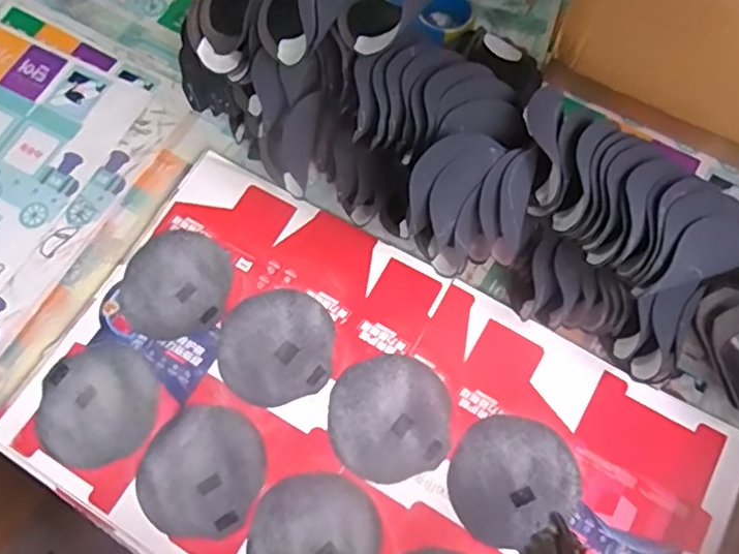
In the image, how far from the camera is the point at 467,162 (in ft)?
2.172

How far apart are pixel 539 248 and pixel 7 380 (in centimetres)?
68.8

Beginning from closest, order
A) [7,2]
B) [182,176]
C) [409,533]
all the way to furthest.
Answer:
[409,533], [182,176], [7,2]

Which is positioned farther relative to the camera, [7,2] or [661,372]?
[7,2]

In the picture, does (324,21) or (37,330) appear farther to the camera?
(37,330)

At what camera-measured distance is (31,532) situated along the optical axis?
1.429 m

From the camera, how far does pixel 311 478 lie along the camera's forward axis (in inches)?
28.15

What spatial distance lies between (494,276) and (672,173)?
0.252 meters

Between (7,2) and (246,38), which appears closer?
(246,38)

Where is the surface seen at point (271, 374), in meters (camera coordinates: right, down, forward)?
(-0.123, 0.123, 0.768)

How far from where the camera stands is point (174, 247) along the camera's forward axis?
828 millimetres

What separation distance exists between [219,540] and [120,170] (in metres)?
0.534

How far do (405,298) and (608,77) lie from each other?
1.315 ft

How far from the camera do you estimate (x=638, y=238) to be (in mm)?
644

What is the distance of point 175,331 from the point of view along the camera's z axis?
0.808 m

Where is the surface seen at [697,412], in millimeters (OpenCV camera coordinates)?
(398, 165, 758)

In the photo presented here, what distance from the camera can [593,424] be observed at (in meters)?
0.749

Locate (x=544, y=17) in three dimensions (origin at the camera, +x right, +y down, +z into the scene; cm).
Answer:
(28.6, -42.7, 101.7)

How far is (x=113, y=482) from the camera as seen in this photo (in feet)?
2.377

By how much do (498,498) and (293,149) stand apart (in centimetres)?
49.8

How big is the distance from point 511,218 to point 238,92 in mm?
423

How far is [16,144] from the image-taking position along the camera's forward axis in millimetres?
908

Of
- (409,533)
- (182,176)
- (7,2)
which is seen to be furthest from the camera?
(7,2)
